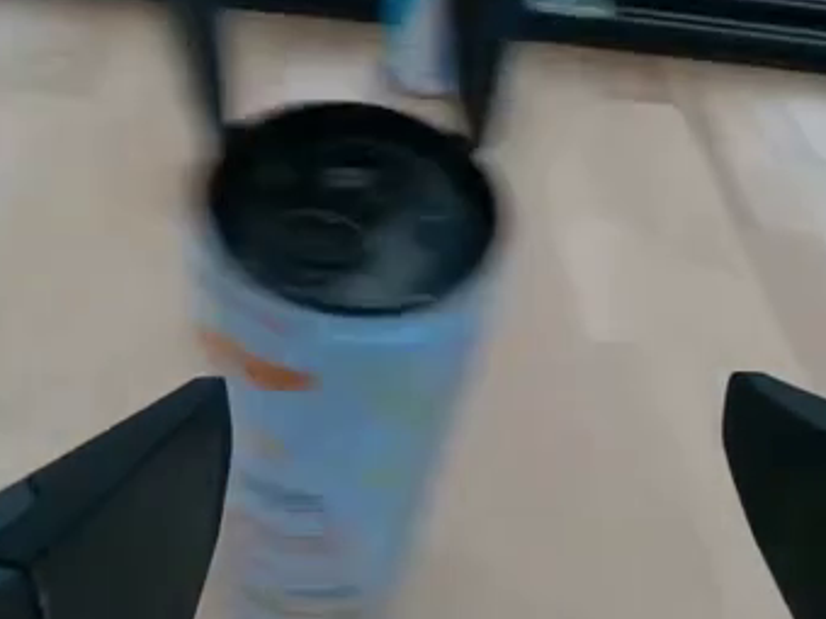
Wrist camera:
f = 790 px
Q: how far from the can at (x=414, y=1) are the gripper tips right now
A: 0.337 metres
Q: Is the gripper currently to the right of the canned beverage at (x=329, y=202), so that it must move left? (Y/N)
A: Y
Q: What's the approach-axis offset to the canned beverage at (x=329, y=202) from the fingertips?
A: 0.044 metres
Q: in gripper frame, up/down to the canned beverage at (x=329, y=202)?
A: 0.018 metres up
